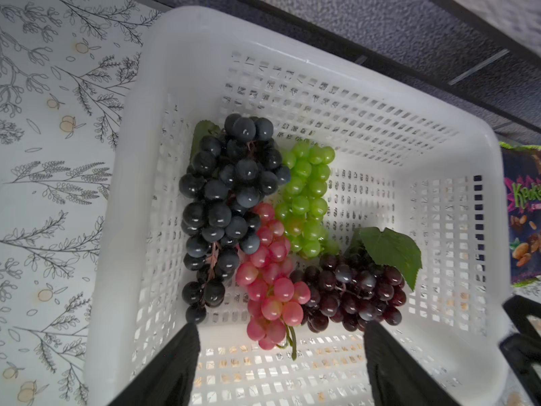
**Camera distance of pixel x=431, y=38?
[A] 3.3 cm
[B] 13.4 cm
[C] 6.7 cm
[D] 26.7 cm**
D

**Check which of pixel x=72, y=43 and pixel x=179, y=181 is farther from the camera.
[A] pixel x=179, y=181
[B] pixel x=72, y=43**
B

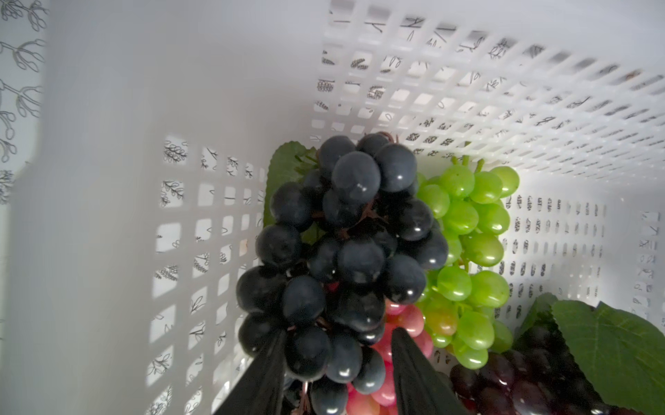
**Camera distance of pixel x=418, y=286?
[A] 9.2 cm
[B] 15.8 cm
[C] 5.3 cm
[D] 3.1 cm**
A

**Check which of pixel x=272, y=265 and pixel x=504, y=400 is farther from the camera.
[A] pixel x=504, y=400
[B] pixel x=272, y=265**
A

